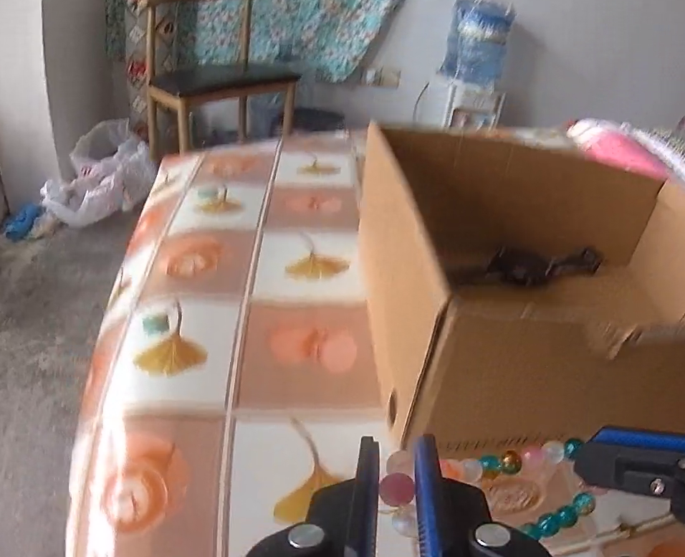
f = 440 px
Prompt: Checking: how far is the wooden chair at (218, 72) from my camera right now?
Response: 1.285 m

Prompt: Checking: how far is the box at (534, 351) from my camera right now?
Response: 0.177 m

Prompt: Checking: how far is the table at (218, 322) from my camera right now?
Response: 0.293 m

Prompt: Checking: how far is point (238, 35) from my camera right now?
Response: 1.620 m

Prompt: Checking: how far is point (521, 53) from my camera right now?
Response: 1.771 m

Prompt: Checking: how far is point (74, 321) from my camera right now?
Response: 0.944 m

Prompt: Can you tell how far point (279, 236) is from the camera?
Response: 0.388 m

